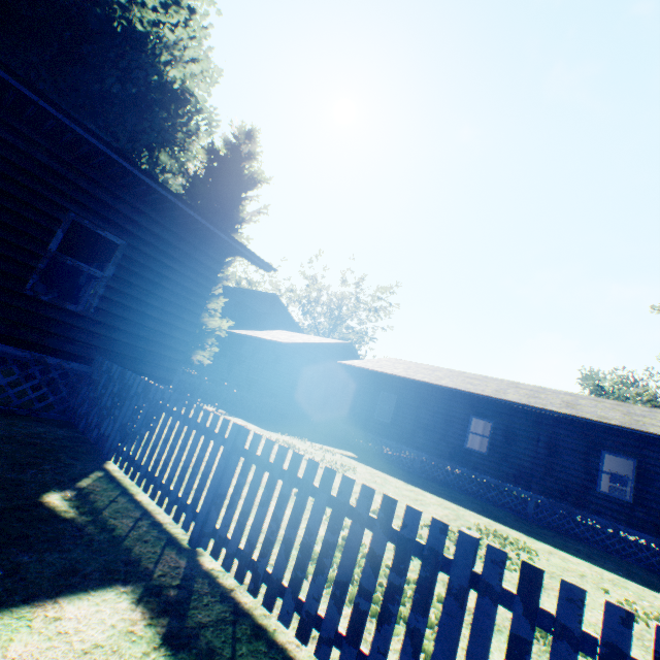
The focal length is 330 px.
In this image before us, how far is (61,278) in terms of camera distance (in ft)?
45.1

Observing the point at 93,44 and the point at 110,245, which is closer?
the point at 110,245

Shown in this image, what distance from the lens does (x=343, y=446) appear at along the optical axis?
18.5 meters

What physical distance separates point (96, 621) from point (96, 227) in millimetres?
6190

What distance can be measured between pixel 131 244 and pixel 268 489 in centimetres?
586

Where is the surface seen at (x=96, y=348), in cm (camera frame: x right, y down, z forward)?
(-453, 35, 639)

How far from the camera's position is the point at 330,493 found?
2.83 meters

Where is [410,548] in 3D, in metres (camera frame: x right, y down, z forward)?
(0.57, 1.54, 2.33)

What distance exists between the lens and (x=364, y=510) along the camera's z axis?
2.60 metres

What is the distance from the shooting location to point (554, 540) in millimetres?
10914

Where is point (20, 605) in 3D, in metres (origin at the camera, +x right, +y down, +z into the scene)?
(-1.97, 1.76, 2.10)

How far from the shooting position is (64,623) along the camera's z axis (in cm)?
208

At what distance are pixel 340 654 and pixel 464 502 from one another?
12.3 m

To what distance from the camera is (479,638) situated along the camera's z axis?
1967 millimetres

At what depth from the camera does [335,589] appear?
2.50m

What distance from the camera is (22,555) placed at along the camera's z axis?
2529 mm

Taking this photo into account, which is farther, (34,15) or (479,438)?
(479,438)

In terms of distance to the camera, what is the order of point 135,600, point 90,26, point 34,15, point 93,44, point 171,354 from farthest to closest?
point 93,44 > point 90,26 > point 34,15 > point 171,354 > point 135,600

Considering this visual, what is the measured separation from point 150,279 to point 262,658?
6677 mm

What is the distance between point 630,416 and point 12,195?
67.7 ft

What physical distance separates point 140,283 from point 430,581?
709 cm

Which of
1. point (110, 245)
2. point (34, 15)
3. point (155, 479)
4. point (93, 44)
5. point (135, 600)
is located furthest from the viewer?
point (93, 44)

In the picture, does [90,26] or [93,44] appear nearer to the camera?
[90,26]
